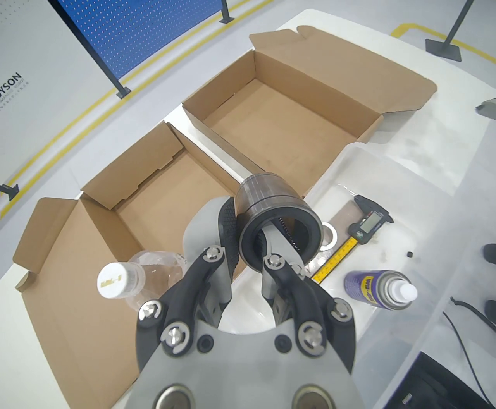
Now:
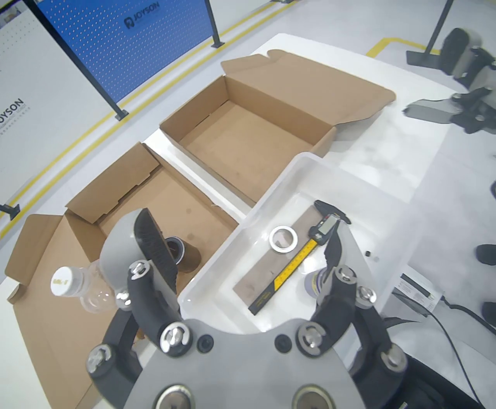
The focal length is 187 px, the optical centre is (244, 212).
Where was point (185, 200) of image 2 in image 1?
[210, 188]
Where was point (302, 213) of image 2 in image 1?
[340, 209]
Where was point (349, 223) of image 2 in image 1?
[392, 221]
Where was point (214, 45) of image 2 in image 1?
[222, 20]
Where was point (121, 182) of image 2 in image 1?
[139, 166]
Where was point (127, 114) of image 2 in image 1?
[129, 91]
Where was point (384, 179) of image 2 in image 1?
[426, 176]
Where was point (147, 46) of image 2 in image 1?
[152, 18]
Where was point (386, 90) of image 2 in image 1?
[426, 80]
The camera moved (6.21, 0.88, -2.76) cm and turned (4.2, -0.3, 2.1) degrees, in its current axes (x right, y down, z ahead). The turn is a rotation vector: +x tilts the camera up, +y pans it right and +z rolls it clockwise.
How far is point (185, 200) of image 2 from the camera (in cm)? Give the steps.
In image 1: (210, 188)
Lens distortion: small
Without the rotation = (210, 188) rotated by (-4.2, 0.3, -2.1) degrees = (211, 203)
Shift in x = 211 - 185 = 26 px
Pixels from centre = 211 - 244 = -33 px
Depth = (focal length × move right - pixels from centre × move ahead) / shift = (187 × 6.21 - (-33) × (-2.76)) / 26 = (1161.27 - 91.08) / 26 = 1070.19 / 26 = 41.2 cm
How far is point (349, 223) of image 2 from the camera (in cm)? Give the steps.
In image 1: (392, 221)
Lens distortion: too large to triangulate
Estimated depth ≈ 32.6 cm
